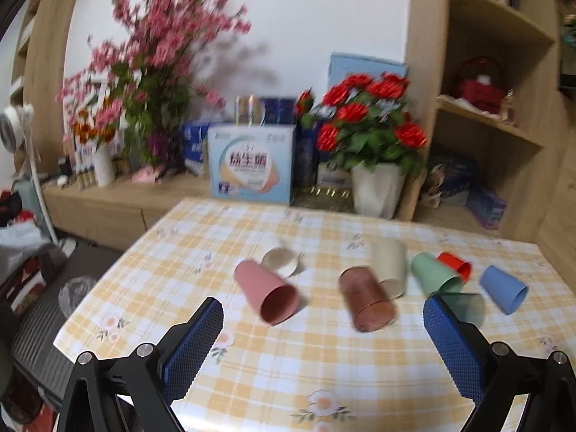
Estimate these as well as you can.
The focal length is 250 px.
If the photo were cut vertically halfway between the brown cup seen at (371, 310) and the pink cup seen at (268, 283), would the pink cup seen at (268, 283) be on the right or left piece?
left
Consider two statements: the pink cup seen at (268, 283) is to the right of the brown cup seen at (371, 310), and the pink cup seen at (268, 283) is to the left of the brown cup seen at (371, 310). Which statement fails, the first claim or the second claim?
the first claim
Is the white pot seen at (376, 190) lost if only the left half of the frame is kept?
yes
